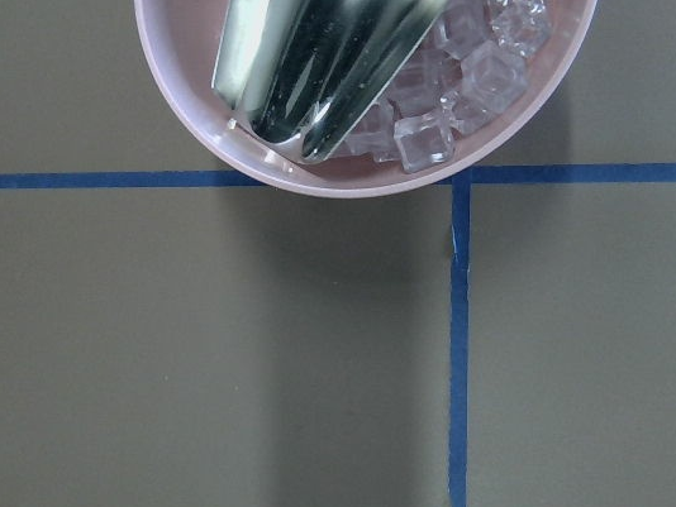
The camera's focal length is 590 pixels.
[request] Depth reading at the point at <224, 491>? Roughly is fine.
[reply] 363 millimeters, roughly.
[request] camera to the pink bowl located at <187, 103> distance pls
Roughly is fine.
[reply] 268 millimeters or so.
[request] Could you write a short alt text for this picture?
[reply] A pink bowl of clear cubes sits on a grey surface marked with blue lines, with shiny metal pieces reaching over it.
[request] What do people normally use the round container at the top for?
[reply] A bowl like that is normally used for holding or serving food and other small items.
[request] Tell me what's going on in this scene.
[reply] A round pink container holding clear, ice-like cubes is at the top of the view, with shiny metal pieces extending over it. Below it is a plain grey surface crossed by blue lines that look like tape. The rest of the surface is mostly empty.
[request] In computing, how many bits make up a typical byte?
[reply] Eight bits
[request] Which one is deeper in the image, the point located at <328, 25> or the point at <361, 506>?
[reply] Farther: the point at <361, 506>
